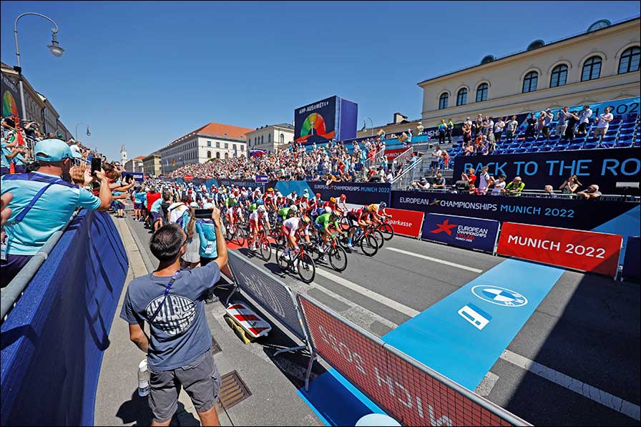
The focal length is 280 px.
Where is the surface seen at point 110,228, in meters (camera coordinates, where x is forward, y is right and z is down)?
(6.65, -4.97, 0.36)

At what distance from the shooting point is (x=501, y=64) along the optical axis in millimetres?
31438

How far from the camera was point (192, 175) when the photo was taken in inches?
2096

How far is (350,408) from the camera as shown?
307 centimetres

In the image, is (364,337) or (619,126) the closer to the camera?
(364,337)

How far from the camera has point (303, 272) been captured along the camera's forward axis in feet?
24.7

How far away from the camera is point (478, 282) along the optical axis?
23.7 feet

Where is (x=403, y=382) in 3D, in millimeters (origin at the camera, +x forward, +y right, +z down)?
(2396, 711, 1440)

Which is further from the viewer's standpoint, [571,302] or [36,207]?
[571,302]

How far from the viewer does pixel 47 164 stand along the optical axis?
2.57 metres

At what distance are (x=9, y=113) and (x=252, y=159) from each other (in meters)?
24.1

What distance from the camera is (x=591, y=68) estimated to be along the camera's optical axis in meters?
24.8

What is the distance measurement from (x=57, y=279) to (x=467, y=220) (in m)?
11.7

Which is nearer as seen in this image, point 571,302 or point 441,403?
point 441,403

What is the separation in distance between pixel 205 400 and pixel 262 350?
1922mm

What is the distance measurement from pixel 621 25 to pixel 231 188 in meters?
32.0

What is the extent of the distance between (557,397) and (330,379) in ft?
9.22

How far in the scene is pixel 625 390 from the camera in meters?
3.62

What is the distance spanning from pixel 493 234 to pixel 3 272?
11855mm

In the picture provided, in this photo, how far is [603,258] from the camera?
26.1 feet

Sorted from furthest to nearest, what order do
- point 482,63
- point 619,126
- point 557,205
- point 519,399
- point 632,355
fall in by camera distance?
point 482,63 → point 619,126 → point 557,205 → point 632,355 → point 519,399

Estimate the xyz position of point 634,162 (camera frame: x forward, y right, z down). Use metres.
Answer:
(9.77, 10.90, -1.76)

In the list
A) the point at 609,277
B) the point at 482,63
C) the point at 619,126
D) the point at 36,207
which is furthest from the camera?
the point at 482,63
